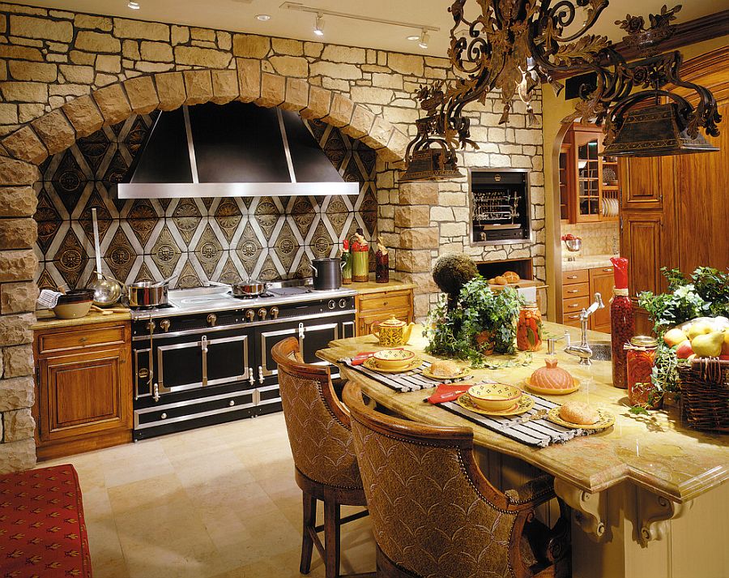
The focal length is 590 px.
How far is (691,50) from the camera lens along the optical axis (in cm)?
493

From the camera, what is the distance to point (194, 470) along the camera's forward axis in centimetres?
409

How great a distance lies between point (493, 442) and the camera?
1957mm

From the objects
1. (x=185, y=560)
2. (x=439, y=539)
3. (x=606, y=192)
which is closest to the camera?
(x=439, y=539)

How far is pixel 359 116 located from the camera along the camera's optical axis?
5367 millimetres

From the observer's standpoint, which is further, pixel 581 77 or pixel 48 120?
pixel 581 77

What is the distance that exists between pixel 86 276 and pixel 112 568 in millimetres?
2766

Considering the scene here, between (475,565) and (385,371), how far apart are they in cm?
112

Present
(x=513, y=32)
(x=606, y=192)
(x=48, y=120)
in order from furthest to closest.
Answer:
1. (x=606, y=192)
2. (x=48, y=120)
3. (x=513, y=32)

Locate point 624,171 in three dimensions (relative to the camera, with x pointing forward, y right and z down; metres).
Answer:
(5.37, 2.37, -1.07)

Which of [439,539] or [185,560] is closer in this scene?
[439,539]

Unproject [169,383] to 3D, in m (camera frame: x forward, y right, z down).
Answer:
(4.70, -1.55, 0.76)

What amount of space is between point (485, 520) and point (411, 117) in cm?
458

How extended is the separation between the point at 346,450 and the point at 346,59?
155 inches

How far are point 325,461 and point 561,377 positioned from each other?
1.04 meters

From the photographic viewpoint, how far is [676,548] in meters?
2.00

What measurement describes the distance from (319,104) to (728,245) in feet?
11.4

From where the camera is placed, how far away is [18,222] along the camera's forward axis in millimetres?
4043

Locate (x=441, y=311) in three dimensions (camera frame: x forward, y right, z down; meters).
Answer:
(3.14, 0.41, 0.12)

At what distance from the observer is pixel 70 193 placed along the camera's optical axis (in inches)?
193

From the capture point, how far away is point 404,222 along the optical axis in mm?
5836

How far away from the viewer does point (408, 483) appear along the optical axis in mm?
1796

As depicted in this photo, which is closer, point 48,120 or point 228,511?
point 228,511
